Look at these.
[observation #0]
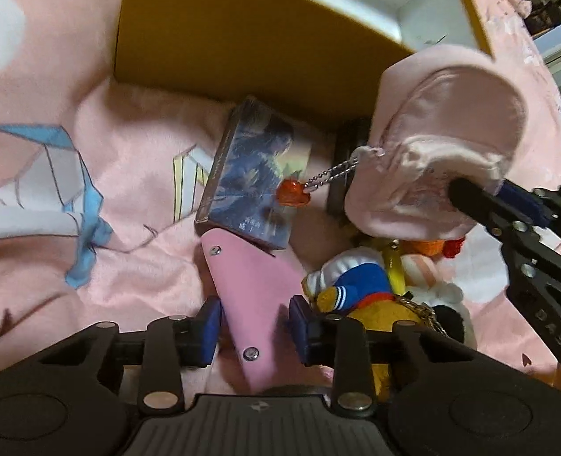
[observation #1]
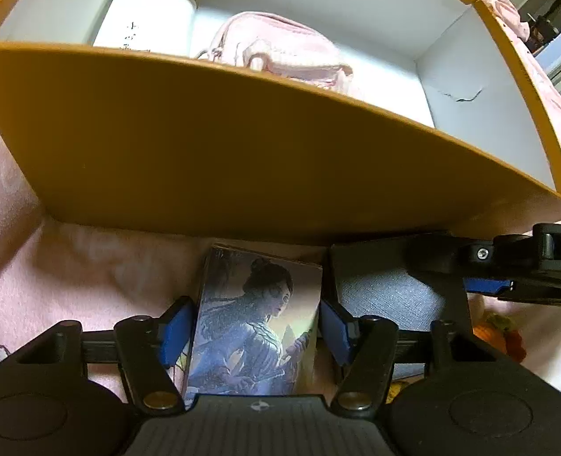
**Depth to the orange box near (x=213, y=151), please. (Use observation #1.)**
Roughly 89 millimetres.

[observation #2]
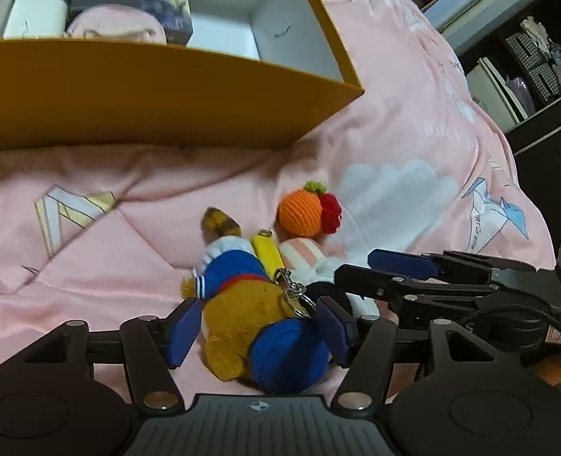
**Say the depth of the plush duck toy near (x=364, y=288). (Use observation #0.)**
191 millimetres from the camera.

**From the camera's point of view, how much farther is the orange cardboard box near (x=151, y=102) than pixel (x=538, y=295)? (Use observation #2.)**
51 millimetres, approximately.

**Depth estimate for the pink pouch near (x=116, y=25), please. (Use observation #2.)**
It's about 203 millimetres away.

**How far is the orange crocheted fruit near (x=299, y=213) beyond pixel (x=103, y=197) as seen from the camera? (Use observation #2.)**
68 millimetres.

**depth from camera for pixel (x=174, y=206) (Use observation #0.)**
Somewhere near 188 millimetres.

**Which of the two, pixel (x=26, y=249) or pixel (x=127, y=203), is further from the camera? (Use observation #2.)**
It would be pixel (x=127, y=203).

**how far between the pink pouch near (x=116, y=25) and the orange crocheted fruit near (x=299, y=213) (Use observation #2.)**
~223 millimetres

